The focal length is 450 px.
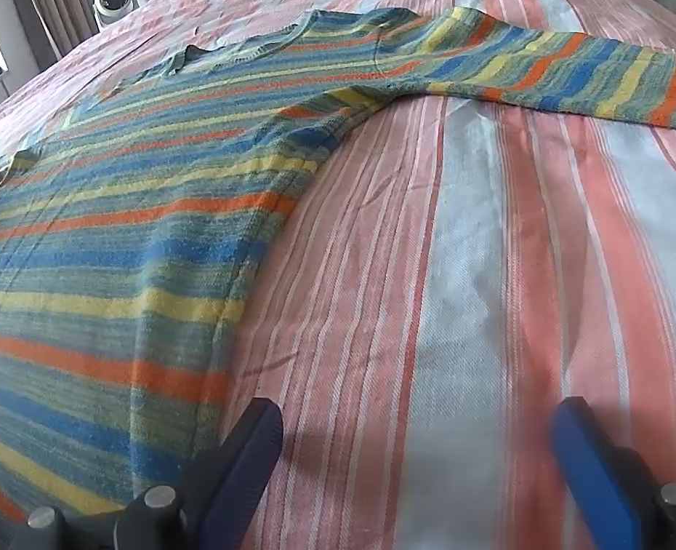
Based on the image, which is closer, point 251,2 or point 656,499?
point 656,499

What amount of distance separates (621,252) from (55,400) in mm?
231

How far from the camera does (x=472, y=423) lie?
0.11 meters

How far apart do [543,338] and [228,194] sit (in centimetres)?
14.8

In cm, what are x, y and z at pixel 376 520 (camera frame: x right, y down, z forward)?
(0.8, 6.5, 10.6)

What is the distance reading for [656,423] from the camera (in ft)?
0.30

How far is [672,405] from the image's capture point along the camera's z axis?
9.2 cm

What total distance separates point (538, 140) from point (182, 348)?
182 millimetres

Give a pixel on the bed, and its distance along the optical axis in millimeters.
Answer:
[554,261], 142 millimeters

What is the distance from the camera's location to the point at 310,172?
0.21 m

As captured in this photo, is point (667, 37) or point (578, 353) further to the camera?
point (667, 37)

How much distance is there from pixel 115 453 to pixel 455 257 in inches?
5.53

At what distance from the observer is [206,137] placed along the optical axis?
26.8 cm

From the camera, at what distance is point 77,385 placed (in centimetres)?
15.8

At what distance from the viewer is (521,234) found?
15.5 cm

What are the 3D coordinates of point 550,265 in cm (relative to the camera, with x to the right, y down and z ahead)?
(7.2, -0.3, 14.1)

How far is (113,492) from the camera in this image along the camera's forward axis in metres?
0.12

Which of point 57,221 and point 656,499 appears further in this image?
point 57,221
